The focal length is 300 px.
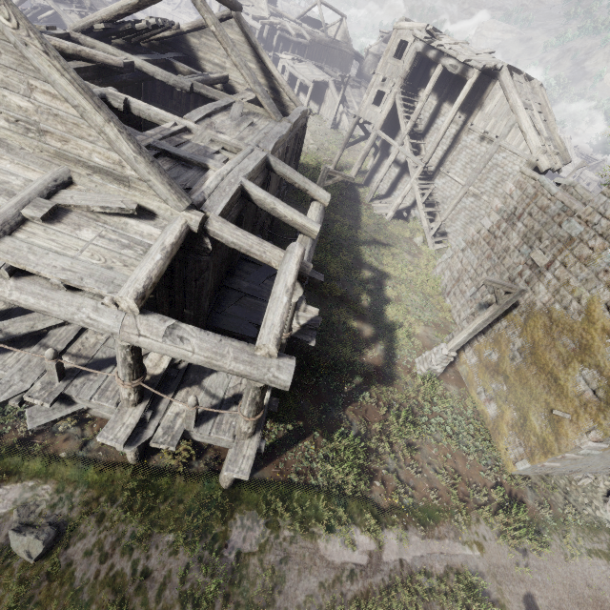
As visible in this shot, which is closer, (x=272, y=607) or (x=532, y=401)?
(x=272, y=607)

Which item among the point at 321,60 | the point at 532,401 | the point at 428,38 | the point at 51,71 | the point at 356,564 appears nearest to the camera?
the point at 51,71

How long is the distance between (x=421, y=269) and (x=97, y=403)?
1818 centimetres

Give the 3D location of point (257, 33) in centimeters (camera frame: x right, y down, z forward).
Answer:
(-538, -3089, 3475)

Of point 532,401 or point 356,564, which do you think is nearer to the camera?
point 356,564

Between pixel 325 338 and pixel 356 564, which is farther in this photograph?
pixel 325 338

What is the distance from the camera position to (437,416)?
37.7 feet

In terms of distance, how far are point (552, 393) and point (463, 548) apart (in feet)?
17.8

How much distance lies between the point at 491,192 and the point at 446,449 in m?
16.8

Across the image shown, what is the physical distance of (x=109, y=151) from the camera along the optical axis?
214 inches

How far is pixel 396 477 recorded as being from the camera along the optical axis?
31.5 feet

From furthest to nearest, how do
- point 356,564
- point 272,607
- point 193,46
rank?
point 193,46, point 356,564, point 272,607

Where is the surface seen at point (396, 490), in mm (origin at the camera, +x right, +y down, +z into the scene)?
(2751, 5603, 9219)

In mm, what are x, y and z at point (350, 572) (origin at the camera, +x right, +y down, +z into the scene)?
(1111, 6561, 7484)

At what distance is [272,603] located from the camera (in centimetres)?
673

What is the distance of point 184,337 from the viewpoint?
508cm

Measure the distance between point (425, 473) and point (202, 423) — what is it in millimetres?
7599

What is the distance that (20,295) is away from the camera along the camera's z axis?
4.72 meters

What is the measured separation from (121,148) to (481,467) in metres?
13.6

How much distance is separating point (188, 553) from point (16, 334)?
19.6 ft

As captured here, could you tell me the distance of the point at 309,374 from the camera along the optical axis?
11438 mm

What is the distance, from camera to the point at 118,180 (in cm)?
579

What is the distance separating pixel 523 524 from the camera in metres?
8.77
